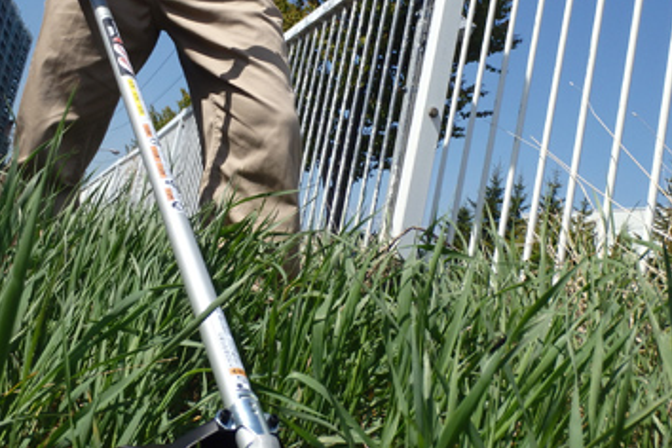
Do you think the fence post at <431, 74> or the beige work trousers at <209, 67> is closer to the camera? beige work trousers
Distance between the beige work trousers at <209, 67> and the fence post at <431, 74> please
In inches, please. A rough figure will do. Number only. 26
